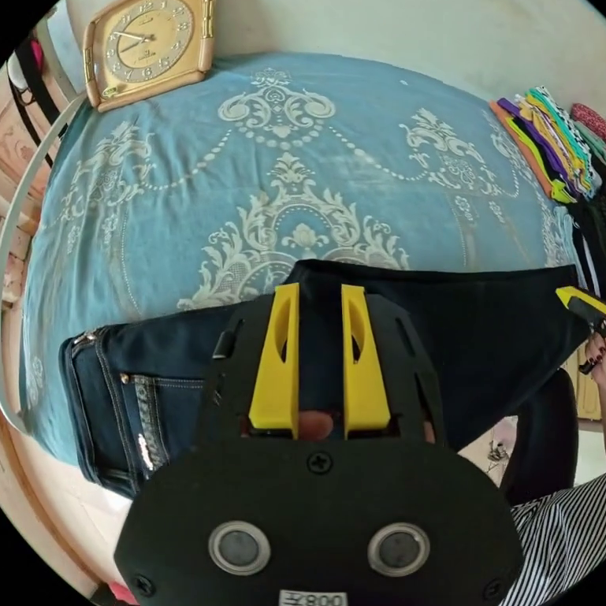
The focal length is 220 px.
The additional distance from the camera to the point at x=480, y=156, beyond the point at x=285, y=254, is 10.8 centimeters.
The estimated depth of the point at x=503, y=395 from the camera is 34.6 centimeters.
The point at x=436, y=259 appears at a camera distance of 41.0 centimeters.
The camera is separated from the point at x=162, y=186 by 40.6 centimeters.
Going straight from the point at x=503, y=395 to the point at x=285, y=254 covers 57.3 centimeters.
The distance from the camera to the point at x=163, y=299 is 36.6 centimeters.
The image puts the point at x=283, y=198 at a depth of 41.2 centimeters.
